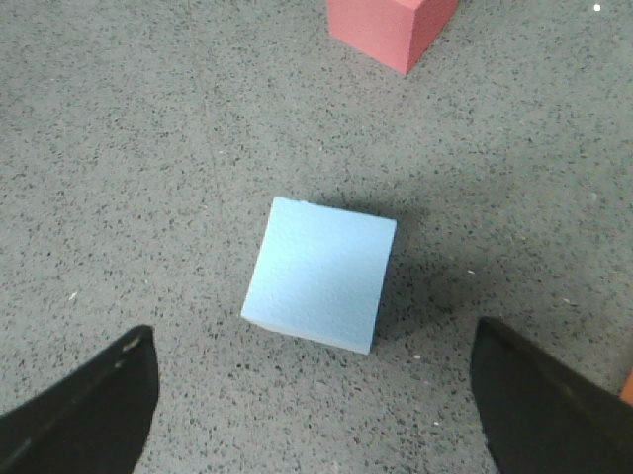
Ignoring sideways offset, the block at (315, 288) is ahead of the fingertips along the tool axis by 9.8 cm.
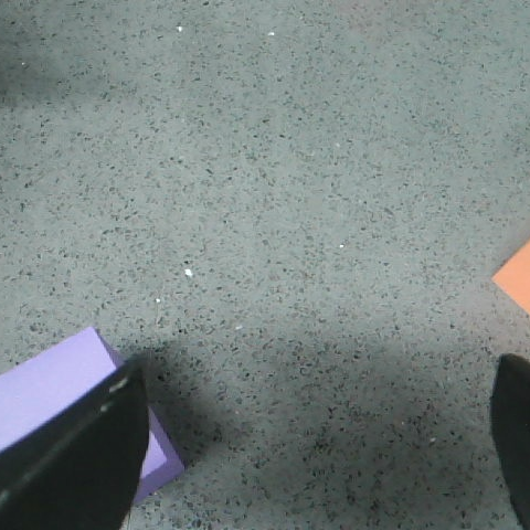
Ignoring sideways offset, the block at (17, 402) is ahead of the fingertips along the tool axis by 6.5 cm.
